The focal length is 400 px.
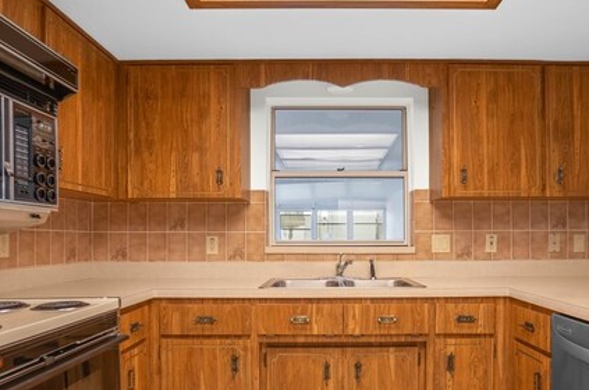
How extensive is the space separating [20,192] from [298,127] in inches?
67.5

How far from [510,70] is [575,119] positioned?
0.46 metres

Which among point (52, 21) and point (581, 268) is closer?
point (52, 21)

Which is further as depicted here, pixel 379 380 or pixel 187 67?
pixel 187 67

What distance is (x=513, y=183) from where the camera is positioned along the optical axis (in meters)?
2.16

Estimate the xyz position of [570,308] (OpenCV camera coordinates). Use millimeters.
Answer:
(1021, 419, 1354)

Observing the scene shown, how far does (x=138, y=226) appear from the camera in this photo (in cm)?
261

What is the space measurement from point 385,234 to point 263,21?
1451 millimetres

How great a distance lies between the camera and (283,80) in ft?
7.76

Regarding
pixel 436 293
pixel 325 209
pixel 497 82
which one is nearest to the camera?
pixel 436 293

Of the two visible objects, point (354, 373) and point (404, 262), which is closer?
point (354, 373)

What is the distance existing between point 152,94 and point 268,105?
69cm

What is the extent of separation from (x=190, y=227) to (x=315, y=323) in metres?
1.09

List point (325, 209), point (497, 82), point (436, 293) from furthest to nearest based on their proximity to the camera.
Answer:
point (325, 209) > point (497, 82) > point (436, 293)

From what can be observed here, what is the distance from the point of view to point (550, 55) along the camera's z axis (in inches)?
84.0

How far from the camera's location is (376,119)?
2.76 meters

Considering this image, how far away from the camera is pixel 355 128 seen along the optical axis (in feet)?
9.16

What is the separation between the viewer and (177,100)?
2.38 metres

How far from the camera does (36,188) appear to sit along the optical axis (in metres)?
1.53

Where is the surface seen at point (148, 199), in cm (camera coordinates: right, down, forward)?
(-82, 4, 237)

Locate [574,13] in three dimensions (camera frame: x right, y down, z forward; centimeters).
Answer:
(124, -80, 175)

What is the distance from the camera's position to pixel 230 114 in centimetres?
235

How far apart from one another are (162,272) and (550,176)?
7.76ft
